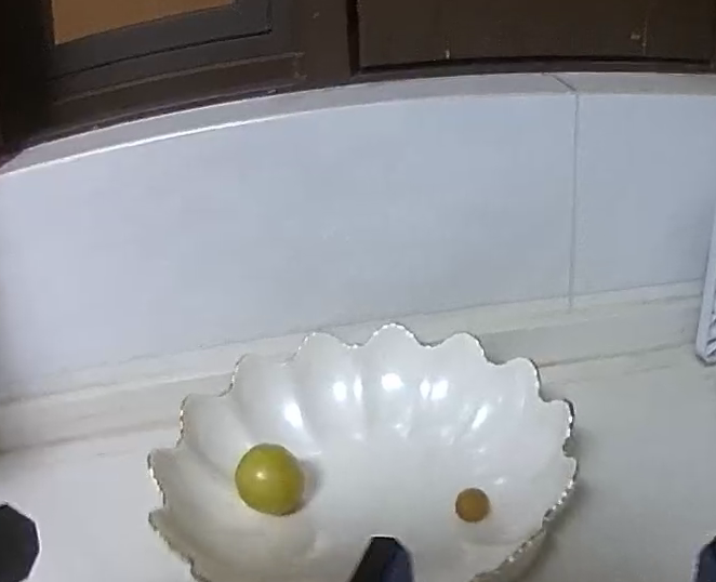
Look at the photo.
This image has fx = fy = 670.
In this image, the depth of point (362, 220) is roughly 54.2 centimetres.
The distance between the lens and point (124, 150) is 50.4 centimetres.
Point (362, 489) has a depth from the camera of 46.7 centimetres.
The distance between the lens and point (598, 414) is 51.6 centimetres.
